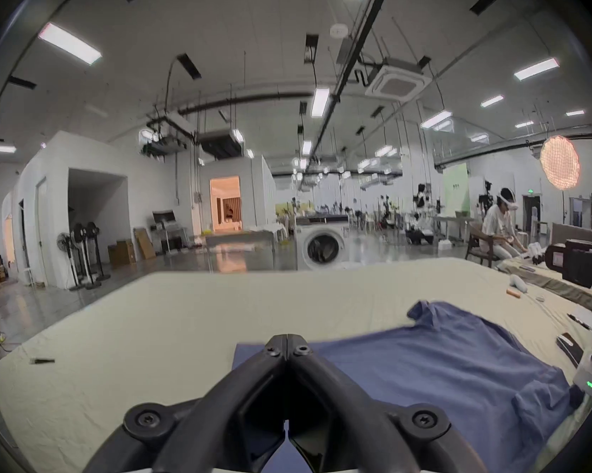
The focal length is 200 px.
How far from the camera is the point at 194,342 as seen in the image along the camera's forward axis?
0.41 metres

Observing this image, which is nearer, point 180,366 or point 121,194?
point 180,366

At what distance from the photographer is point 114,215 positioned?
12.868ft

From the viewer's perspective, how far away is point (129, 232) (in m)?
4.04

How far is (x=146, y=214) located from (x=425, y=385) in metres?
6.41

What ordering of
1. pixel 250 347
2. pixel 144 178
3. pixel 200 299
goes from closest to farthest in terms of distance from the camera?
pixel 250 347, pixel 200 299, pixel 144 178

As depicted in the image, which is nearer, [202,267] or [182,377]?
[182,377]

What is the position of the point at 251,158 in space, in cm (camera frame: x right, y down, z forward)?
(-156.3, -281.7, 671.7)

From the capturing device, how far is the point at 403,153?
21.477 feet

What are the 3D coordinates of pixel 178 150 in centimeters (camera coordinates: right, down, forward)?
(-382.0, -290.6, 550.4)

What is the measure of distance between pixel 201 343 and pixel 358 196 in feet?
28.02

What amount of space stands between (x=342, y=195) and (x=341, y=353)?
824.3 centimetres

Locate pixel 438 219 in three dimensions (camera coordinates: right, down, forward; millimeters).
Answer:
(3733, -493, 4426)

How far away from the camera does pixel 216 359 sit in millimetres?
357

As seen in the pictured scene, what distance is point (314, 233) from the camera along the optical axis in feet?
6.94

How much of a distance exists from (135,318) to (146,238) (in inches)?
210.72

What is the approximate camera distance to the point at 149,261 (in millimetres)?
4152

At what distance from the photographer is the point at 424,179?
20.295ft

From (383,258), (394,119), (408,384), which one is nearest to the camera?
(408,384)

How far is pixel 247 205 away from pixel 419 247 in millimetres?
5482

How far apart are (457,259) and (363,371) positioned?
3.817 ft

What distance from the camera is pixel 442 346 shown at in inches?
13.02
